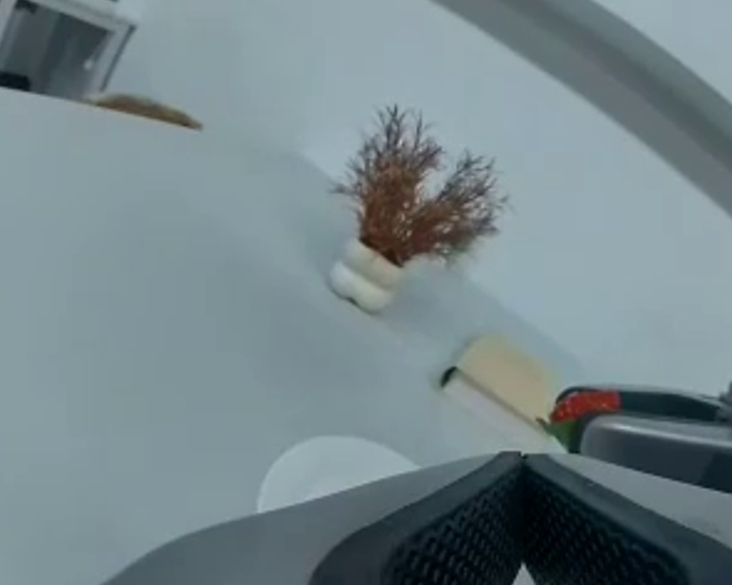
At what distance from the camera does the point at (331,162) appear? Give it in cm. No need to be exact. -> 106 centimetres
What's the z-distance of the point at (728,487) from the camera? Give it in cm. No need to be exact. -> 10 centimetres
Estimate how far from the lens the point at (356,516) is. Give it in cm. No need to be exact. -> 8 centimetres
Checking: how far is the point at (430,385) from my camera right now? Give it in cm. No need to be exact. -> 45 centimetres
What's the depth to the point at (666,97)? Give it in cm. No need to be exact. -> 64 centimetres
